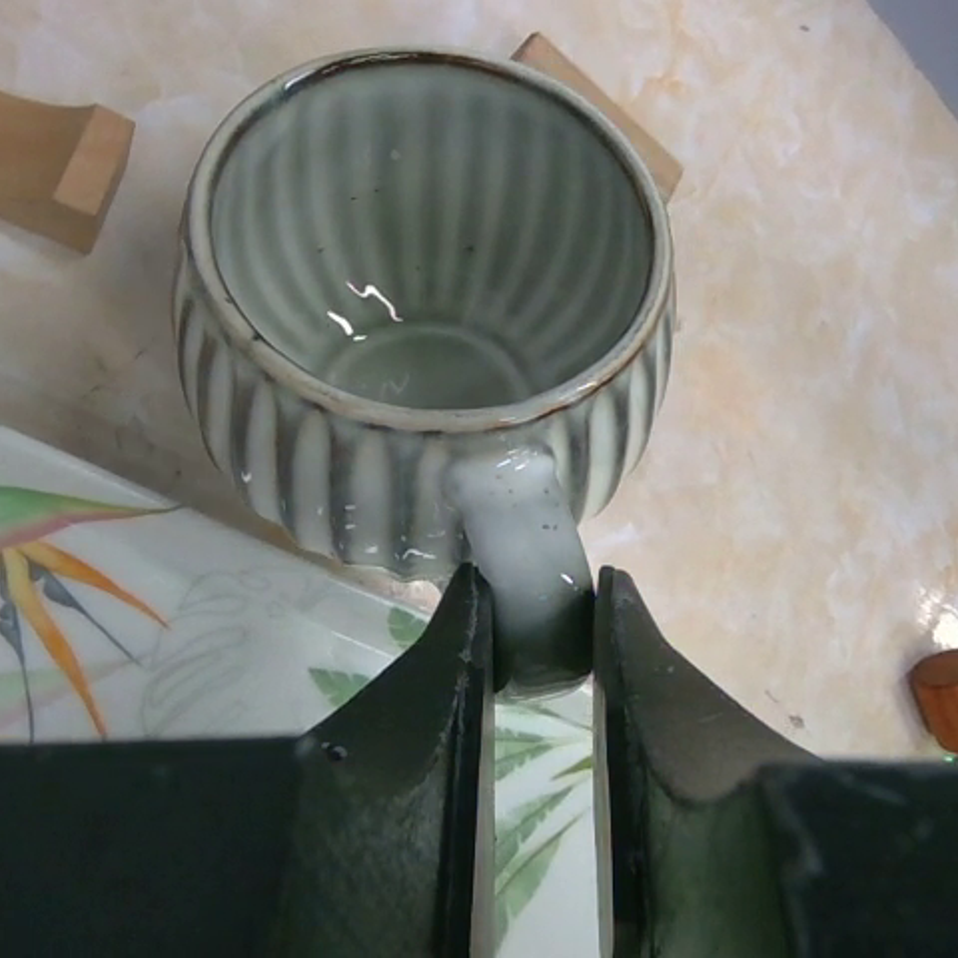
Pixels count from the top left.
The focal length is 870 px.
(1) Does the mug at (426, 298) fit in 0.037 m of space side to side?
Options: Yes | No
Solution: No
(2) How far is the mug at (426, 298) from me, looking through this camera?
Options: 0.20 m | 0.58 m | 0.41 m | 0.28 m
Solution: 0.20 m
